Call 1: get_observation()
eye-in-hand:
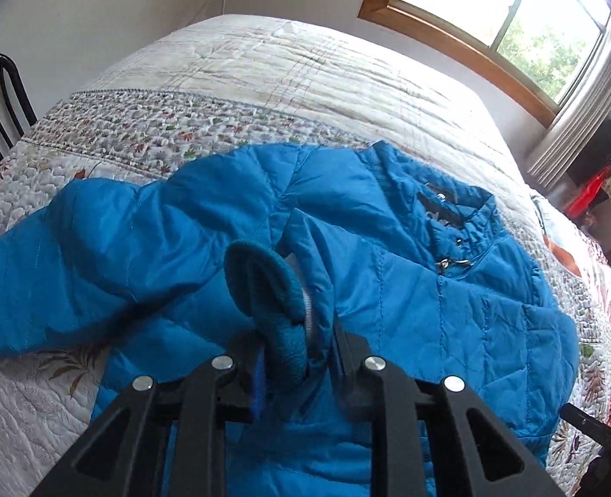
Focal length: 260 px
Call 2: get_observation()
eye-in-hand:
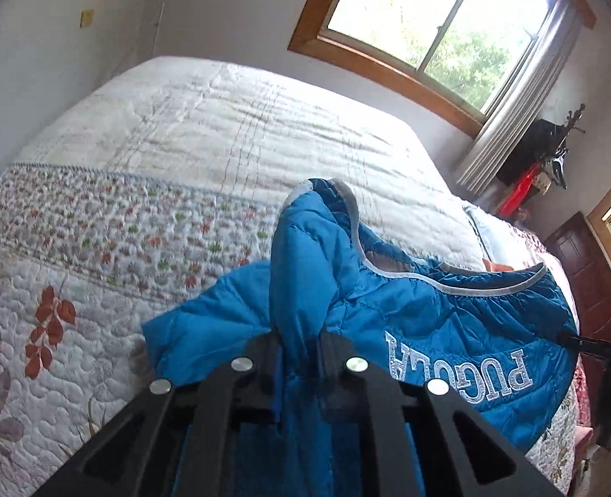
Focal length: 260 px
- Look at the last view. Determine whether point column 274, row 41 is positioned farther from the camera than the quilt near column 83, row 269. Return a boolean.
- True
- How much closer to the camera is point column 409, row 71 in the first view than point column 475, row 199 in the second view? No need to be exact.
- 129 cm.
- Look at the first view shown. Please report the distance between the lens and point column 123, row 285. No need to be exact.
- Approximately 15 cm.
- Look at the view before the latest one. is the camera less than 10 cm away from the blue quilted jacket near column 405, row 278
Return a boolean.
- False
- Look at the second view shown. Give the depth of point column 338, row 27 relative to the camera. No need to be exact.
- Approximately 119 cm.
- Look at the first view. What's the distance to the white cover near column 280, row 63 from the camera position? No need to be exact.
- Approximately 43 cm.
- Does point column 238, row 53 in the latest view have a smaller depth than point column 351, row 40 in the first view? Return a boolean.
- False
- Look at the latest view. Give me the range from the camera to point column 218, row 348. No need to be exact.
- Approximately 17 cm.
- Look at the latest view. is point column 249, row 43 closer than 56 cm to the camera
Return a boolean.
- False
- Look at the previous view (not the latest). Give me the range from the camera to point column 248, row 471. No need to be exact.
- Approximately 12 cm.
